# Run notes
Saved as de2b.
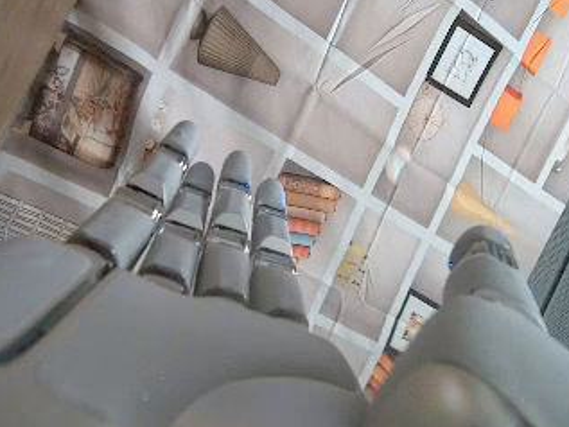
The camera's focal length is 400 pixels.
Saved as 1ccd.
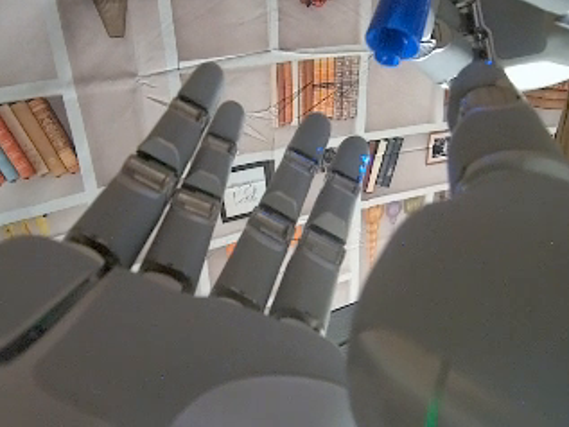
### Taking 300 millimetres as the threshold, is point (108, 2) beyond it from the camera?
Yes

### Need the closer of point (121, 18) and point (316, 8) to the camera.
Point (121, 18)

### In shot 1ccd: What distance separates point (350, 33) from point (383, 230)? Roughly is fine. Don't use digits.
Four hundred two millimetres

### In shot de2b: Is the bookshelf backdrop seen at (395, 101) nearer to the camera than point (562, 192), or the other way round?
The bookshelf backdrop seen at (395, 101)

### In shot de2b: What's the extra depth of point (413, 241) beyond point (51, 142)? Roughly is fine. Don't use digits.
One hundred eighty-eight millimetres

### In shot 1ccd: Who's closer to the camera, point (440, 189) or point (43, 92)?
Point (43, 92)

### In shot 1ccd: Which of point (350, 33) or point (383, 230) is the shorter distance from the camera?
Point (350, 33)

